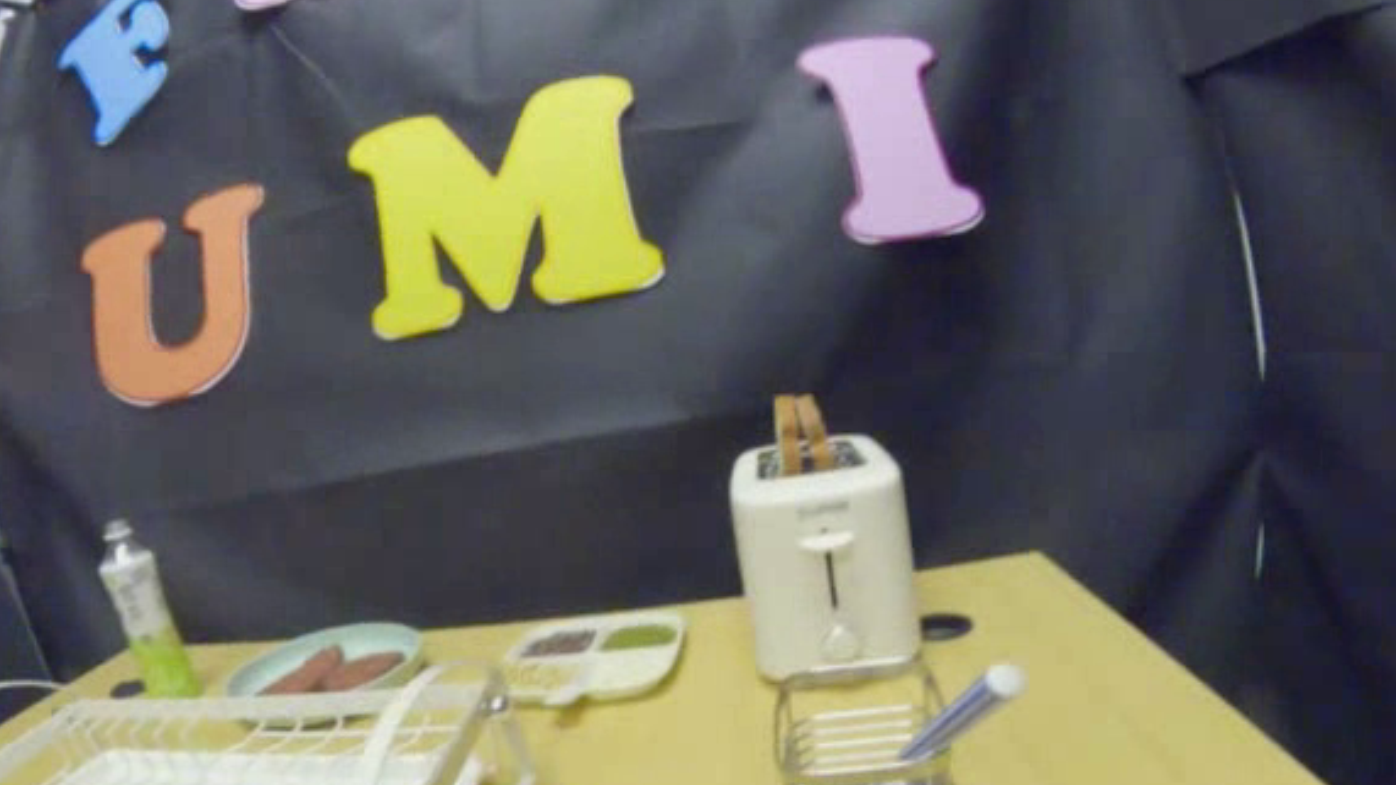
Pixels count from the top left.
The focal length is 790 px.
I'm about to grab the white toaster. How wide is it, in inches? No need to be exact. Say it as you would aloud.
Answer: Five inches
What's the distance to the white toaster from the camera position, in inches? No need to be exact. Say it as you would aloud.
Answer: Twenty inches
